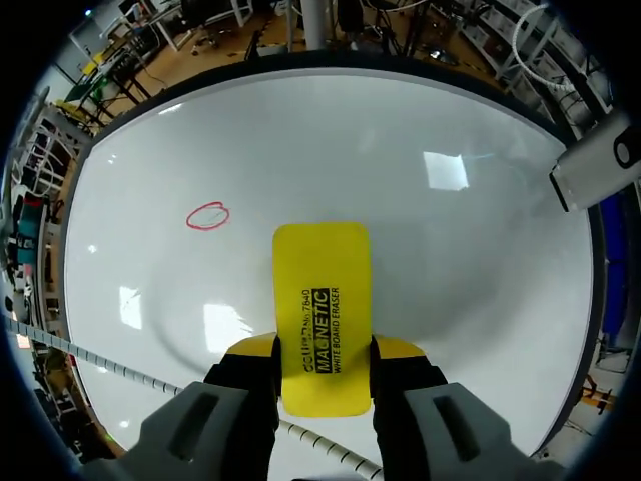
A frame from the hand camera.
Q: is the eraser thinner than 0.021 meters across
Answer yes or no.
A: No.
Q: How far off is the eraser from whoever took this picture?
A: 0.095 meters.
Q: The red circle is how far from the camera?
A: 0.137 meters.
